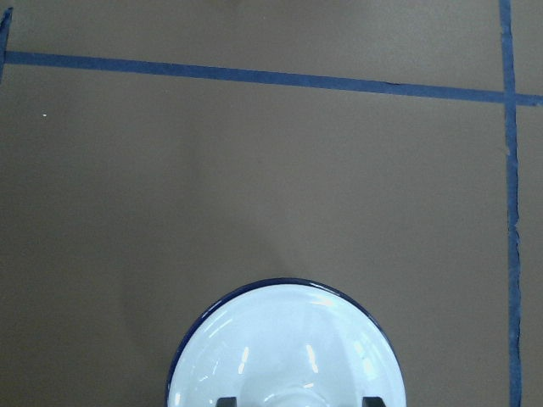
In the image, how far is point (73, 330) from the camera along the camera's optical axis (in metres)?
0.27

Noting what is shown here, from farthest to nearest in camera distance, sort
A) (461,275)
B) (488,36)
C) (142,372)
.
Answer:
(488,36) > (461,275) > (142,372)

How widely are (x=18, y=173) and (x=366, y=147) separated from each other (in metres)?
0.26

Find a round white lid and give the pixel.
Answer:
(288,348)

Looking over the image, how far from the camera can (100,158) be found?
0.29m

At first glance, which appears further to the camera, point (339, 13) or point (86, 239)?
point (339, 13)

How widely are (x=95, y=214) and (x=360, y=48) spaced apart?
236 millimetres

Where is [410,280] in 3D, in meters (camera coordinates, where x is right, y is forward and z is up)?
(0.101, 0.290, -0.055)

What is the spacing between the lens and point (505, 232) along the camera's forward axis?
0.982 feet

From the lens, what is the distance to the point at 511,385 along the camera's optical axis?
284mm

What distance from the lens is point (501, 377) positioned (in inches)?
11.22

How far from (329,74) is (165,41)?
12.9cm

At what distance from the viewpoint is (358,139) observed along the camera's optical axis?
301 mm

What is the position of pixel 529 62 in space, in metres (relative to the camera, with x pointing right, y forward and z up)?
(0.209, 0.319, 0.117)

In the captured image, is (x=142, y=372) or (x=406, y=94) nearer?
(x=142, y=372)

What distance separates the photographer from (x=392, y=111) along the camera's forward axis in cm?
30.5

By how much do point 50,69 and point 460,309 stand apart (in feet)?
1.15

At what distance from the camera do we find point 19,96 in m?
0.29
